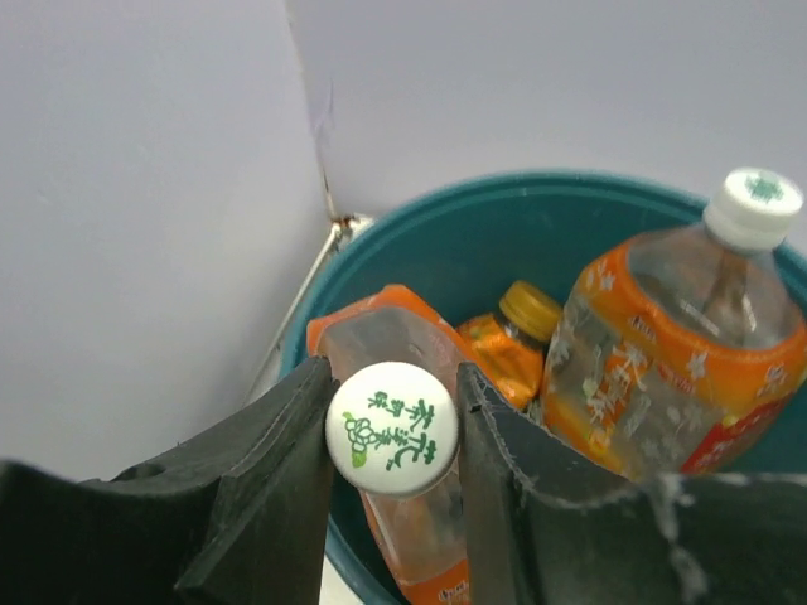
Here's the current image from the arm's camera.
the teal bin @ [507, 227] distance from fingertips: 7.6 inches
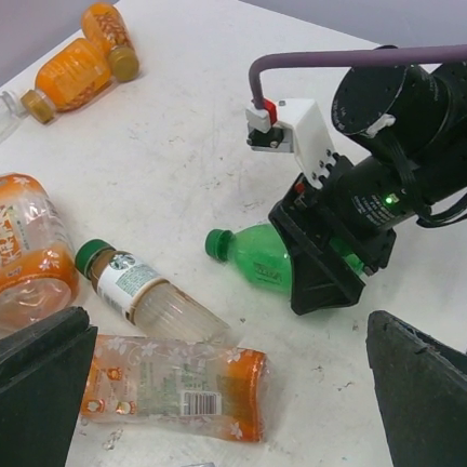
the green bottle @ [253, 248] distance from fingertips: 11.9 inches
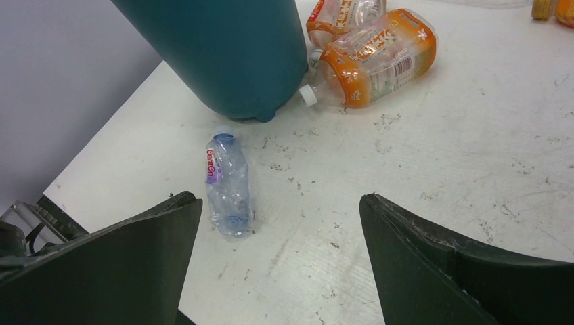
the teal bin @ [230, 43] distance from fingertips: 10.8 inches
